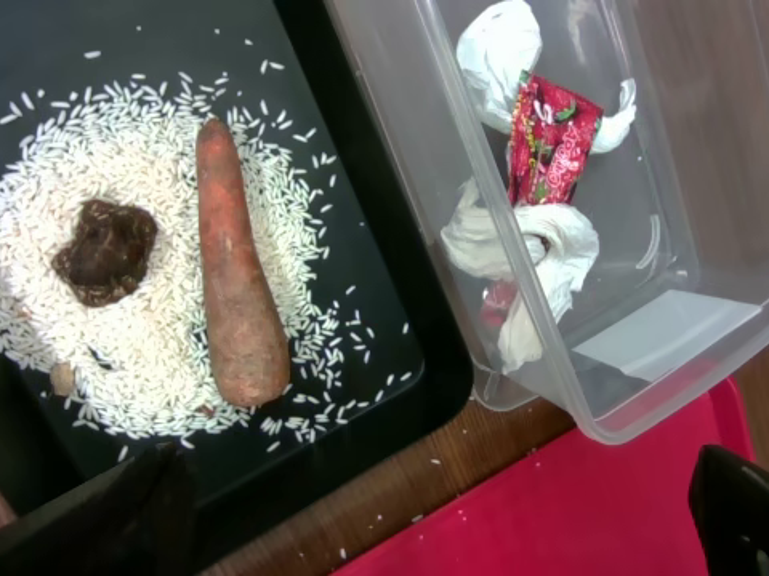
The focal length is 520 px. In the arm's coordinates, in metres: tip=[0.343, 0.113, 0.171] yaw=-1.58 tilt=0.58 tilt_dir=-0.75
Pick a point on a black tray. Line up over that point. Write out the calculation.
Black tray: pixel (362, 192)
Where the gripper would land: (294, 344)
Offset right in the picture: about 0.032 m
Offset up in the picture: about 0.076 m
Picture right, in the arm's axes = (cos(yaw), sin(yaw)) = (cos(-1.58), sin(-1.58)) = (-0.009, -1.000)
Picture up, in the arm's axes = (-sin(yaw), cos(yaw)) = (1.000, -0.009)
Move = offset right * picture right + offset up * picture up = 0.032 * (-0.009, -1.000) + 0.076 * (1.000, -0.009) = (0.076, -0.033) m
Goal = tip + move = (0.343, 0.113) + (0.076, -0.033) = (0.419, 0.080) m
Length of the move = sqrt(0.076^2 + (-0.033)^2) = 0.083 m
Already lined up (within 0.02 m)? 0.083 >= 0.02, so no
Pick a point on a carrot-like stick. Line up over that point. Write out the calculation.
Carrot-like stick: pixel (237, 264)
Where the gripper would land: (294, 344)
Offset right in the picture: about -0.027 m
Offset up in the picture: about 0.039 m
Picture right, in the arm's axes = (cos(yaw), sin(yaw)) = (cos(-1.58), sin(-1.58)) = (-0.009, -1.000)
Picture up, in the arm's axes = (-sin(yaw), cos(yaw)) = (1.000, -0.009)
Move = offset right * picture right + offset up * picture up = -0.027 * (-0.009, -1.000) + 0.039 * (1.000, -0.009) = (0.039, 0.027) m
Goal = tip + move = (0.343, 0.113) + (0.039, 0.027) = (0.382, 0.140) m
Length of the move = sqrt(0.039^2 + 0.027^2) = 0.047 m
Already lined up (within 0.02 m)? 0.047 >= 0.02, so no
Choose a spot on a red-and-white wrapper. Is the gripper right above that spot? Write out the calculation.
Red-and-white wrapper: pixel (553, 141)
Where the gripper would land: (294, 344)
Offset right in the picture: about 0.130 m
Offset up in the picture: about 0.107 m
Picture right, in the arm's axes = (cos(yaw), sin(yaw)) = (cos(-1.58), sin(-1.58)) = (-0.009, -1.000)
Picture up, in the arm's axes = (-sin(yaw), cos(yaw)) = (1.000, -0.009)
Move = offset right * picture right + offset up * picture up = 0.130 * (-0.009, -1.000) + 0.107 * (1.000, -0.009) = (0.106, -0.131) m
Goal = tip + move = (0.343, 0.113) + (0.106, -0.131) = (0.449, -0.018) m
Length of the move = sqrt(0.106^2 + (-0.131)^2) = 0.169 m
Lined up (within 0.02 m)? 0.169 >= 0.02, so no
